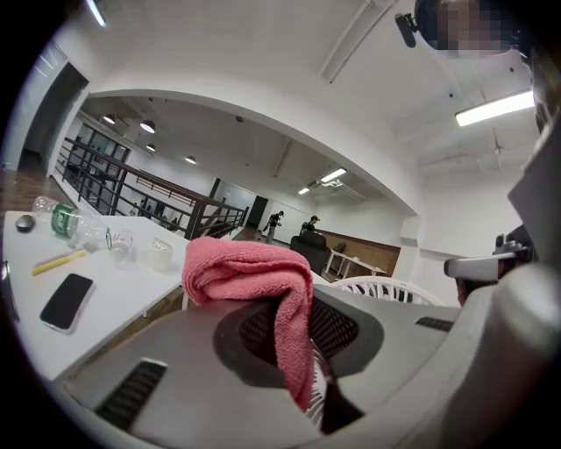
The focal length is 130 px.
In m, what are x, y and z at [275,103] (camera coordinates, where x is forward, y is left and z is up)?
(1.308, 0.207, 1.404)

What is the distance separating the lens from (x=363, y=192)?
4.112 meters

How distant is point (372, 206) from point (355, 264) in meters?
1.815

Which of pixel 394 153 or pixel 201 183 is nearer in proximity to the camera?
pixel 394 153

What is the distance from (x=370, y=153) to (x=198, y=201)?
232.6 cm

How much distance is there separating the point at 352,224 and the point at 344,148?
3.148 m

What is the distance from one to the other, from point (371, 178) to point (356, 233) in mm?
2545

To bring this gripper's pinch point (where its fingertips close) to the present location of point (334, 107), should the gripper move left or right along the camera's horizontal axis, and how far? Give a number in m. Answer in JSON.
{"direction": "right", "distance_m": 0.596}

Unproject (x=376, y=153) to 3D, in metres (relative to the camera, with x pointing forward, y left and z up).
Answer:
(1.719, -1.297, 0.997)

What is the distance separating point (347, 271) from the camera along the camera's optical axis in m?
3.614

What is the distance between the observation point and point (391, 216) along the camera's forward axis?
295.1 centimetres

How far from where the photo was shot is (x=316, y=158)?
12.882 ft

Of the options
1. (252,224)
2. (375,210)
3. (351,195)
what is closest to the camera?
(375,210)

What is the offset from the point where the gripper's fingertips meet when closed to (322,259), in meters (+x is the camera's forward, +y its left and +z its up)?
(1.401, -0.346, -0.435)

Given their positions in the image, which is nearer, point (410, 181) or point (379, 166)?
point (379, 166)

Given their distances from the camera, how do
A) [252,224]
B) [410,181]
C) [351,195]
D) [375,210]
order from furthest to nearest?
[252,224] → [351,195] → [375,210] → [410,181]

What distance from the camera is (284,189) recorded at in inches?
214.71

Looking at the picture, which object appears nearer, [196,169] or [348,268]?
[348,268]

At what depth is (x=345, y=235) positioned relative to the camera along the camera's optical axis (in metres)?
4.325

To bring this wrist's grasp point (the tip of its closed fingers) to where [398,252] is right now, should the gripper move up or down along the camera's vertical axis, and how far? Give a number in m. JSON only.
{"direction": "down", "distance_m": 0.717}

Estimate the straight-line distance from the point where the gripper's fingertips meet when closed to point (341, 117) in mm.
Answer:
2186

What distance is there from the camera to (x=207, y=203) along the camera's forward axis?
1342 mm

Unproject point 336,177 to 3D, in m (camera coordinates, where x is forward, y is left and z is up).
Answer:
(3.630, -1.264, 1.181)

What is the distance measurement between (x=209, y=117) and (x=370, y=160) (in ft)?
14.407

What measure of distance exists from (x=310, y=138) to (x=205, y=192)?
15.850 feet

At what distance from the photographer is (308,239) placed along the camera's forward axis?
1596 mm

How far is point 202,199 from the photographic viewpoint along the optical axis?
123.3 centimetres
